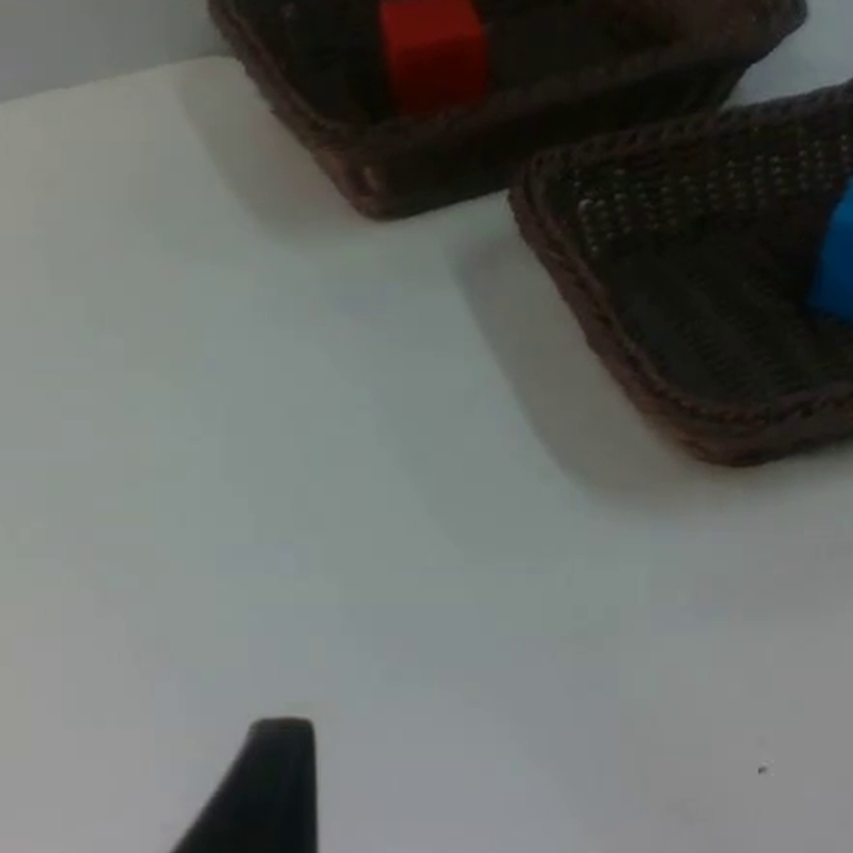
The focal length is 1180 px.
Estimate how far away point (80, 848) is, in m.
0.415
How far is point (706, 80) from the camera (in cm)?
62.7
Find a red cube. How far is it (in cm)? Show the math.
Location: (432, 29)
Edge pixels: (385, 59), (484, 42)
Span in pixels = sqrt((484 - 385)^2 + (59 - 42)^2) = 100 px
Actual span: about 5.3 cm
Depth = focal length * actual span / span in pixels = 1180 * 5.3 / 100 = 62.5 cm
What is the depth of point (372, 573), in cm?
48.6
